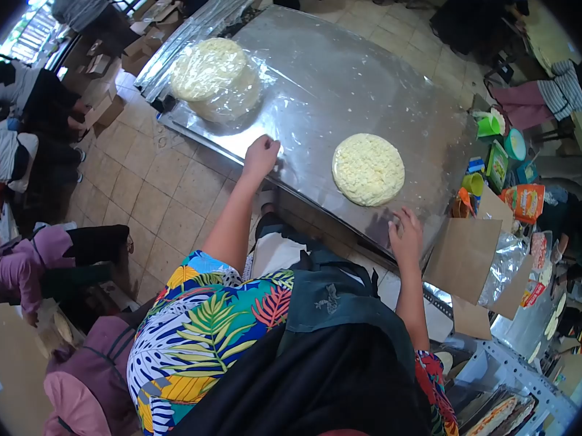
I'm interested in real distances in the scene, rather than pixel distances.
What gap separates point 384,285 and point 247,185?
4.101ft

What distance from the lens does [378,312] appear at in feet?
0.865

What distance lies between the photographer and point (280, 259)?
54.2 centimetres

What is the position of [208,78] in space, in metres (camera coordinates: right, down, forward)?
(-0.185, -0.322, 0.414)

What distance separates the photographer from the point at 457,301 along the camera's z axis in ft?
1.480

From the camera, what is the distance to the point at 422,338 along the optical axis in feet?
1.106

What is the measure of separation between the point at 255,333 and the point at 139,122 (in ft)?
6.047

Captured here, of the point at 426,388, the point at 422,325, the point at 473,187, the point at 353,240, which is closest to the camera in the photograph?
the point at 426,388

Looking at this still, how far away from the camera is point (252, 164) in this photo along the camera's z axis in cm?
44.1

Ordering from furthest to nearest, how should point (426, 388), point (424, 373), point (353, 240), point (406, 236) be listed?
point (353, 240), point (406, 236), point (424, 373), point (426, 388)

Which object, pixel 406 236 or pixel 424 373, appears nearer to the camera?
pixel 424 373

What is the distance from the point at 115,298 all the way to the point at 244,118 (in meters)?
1.596

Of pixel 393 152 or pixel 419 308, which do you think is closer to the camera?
pixel 419 308

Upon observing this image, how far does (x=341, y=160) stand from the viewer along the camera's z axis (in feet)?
1.818

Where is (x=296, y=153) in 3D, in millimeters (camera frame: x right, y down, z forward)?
(15, -169, 572)

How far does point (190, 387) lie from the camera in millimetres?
117

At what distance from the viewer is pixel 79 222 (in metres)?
1.328

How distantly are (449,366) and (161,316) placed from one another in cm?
88.2

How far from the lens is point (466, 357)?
0.524 m

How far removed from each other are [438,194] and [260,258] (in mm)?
550

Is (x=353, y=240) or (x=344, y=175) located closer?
(x=344, y=175)

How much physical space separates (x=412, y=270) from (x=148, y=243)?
5.179ft

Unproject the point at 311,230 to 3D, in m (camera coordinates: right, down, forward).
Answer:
(0.123, 0.074, 1.314)
